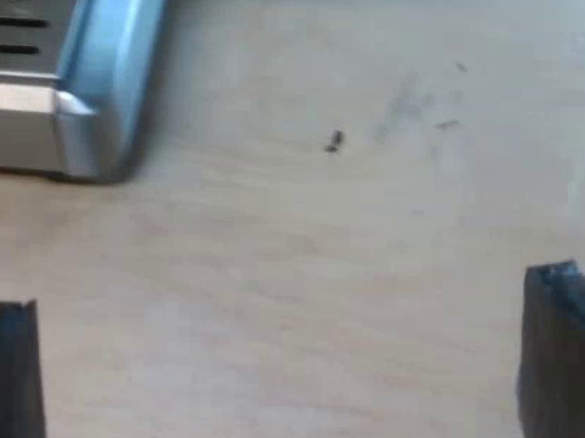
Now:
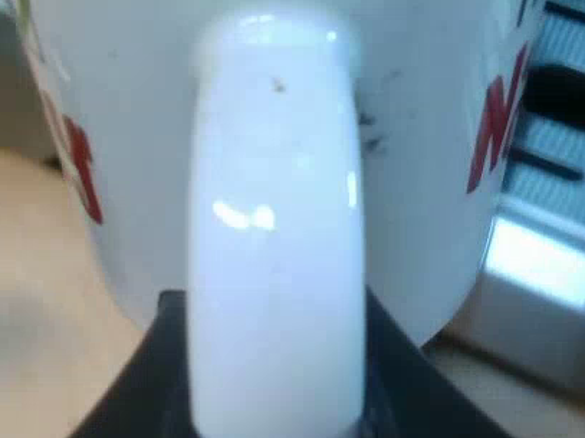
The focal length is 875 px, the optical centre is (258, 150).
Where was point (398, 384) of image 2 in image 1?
on the gripper
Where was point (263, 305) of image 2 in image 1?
out of view
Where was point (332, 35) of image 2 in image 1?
out of view
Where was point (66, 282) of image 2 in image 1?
out of view
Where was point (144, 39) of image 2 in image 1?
out of view
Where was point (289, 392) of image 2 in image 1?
out of view
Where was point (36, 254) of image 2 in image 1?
out of view
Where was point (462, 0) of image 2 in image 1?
out of view
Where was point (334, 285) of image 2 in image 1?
out of view
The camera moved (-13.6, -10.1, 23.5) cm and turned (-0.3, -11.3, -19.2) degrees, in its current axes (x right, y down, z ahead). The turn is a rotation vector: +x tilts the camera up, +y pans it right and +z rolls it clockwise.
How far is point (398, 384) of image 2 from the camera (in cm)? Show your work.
In image 1: it moves with the camera, so can't triangulate
Estimated depth ≈ 8.0 cm
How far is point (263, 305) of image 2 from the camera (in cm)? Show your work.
In image 1: out of view, so can't triangulate
Estimated depth ≈ 7.8 cm
